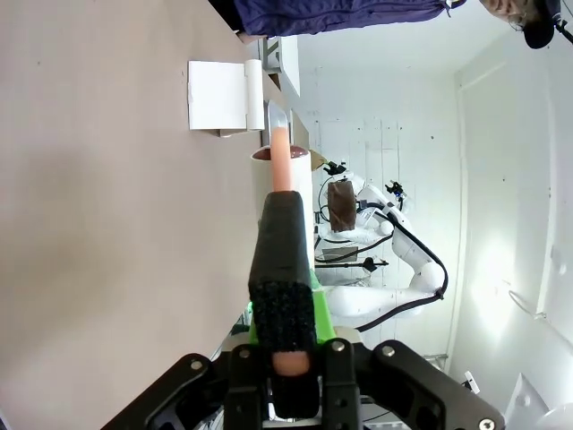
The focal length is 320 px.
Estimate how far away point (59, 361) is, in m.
0.183
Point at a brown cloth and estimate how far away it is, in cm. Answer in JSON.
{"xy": [341, 193], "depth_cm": 99.1}
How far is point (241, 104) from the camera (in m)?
0.451
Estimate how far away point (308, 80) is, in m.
4.214
